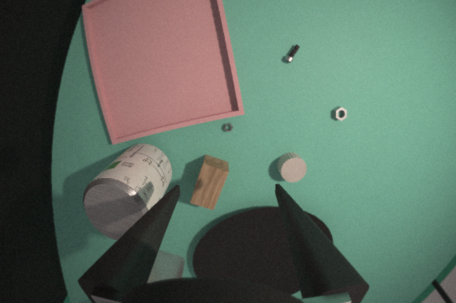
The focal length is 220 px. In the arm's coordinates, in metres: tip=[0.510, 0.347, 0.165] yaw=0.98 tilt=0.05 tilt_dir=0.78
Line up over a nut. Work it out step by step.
Nut: at (230, 125)
Going straight down, the gripper lands at: (226, 145)
Offset right in the image ≈ 0.007 m
Offset up in the image ≈ 0.026 m
Image right, in the arm's axes = (cos(yaw), sin(yaw)) = (cos(0.98), sin(0.98)) = (0.557, 0.830)
Image up, in the arm's axes = (-sin(yaw), cos(yaw)) = (-0.830, 0.557)
Move = offset right · image right + offset up · image up = 0.007 · (0.557, 0.830) + 0.026 · (-0.830, 0.557) = (-0.018, 0.020) m
New position = tip + move = (0.510, 0.347) + (-0.018, 0.020) = (0.492, 0.367) m
Length of the move = √((-0.018)² + 0.020²) = 0.027 m
Lined up to begin with (within 0.02 m)? 0.027 ≥ 0.02, so no
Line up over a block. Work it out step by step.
Block: at (210, 182)
Going straight down, the gripper lands at: (226, 145)
Offset right in the image ≈ -0.020 m
Offset up in the image ≈ -0.035 m
Image right, in the arm's axes = (cos(yaw), sin(yaw)) = (cos(0.98), sin(0.98)) = (0.557, 0.830)
Image up, in the arm's axes = (-sin(yaw), cos(yaw)) = (-0.830, 0.557)
Move = offset right · image right + offset up · image up = -0.020 · (0.557, 0.830) + (-0.035) · (-0.830, 0.557) = (0.018, -0.036) m
New position = tip + move = (0.510, 0.347) + (0.018, -0.036) = (0.528, 0.311) m
Length of the move = √(0.018² + (-0.036)²) = 0.040 m
Lined up to begin with (within 0.02 m)? 0.040 ≥ 0.02, so no
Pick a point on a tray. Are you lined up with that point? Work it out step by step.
Tray: at (162, 56)
Going straight down, the gripper lands at: (226, 145)
Offset right in the image ≈ -0.072 m
Offset up in the image ≈ 0.114 m
Image right, in the arm's axes = (cos(yaw), sin(yaw)) = (cos(0.98), sin(0.98)) = (0.557, 0.830)
Image up, in the arm's axes = (-sin(yaw), cos(yaw)) = (-0.830, 0.557)
Move = offset right · image right + offset up · image up = -0.072 · (0.557, 0.830) + 0.114 · (-0.830, 0.557) = (-0.135, 0.004) m
New position = tip + move = (0.510, 0.347) + (-0.135, 0.004) = (0.375, 0.351) m
Length of the move = √((-0.135)² + 0.004²) = 0.135 m
Lined up (within 0.02 m)? 0.135 ≥ 0.02, so no
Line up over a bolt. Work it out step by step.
Bolt: at (292, 54)
Going straight down, the gripper lands at: (226, 145)
Offset right in the image ≈ 0.079 m
Offset up in the image ≈ 0.112 m
Image right, in the arm's axes = (cos(yaw), sin(yaw)) = (cos(0.98), sin(0.98)) = (0.557, 0.830)
Image up, in the arm's axes = (-sin(yaw), cos(yaw)) = (-0.830, 0.557)
Move = offset right · image right + offset up · image up = 0.079 · (0.557, 0.830) + 0.112 · (-0.830, 0.557) = (-0.049, 0.128) m
New position = tip + move = (0.510, 0.347) + (-0.049, 0.128) = (0.461, 0.475) m
Length of the move = √((-0.049)² + 0.128²) = 0.137 m
Lined up to begin with (within 0.02 m)? 0.137 ≥ 0.02, so no
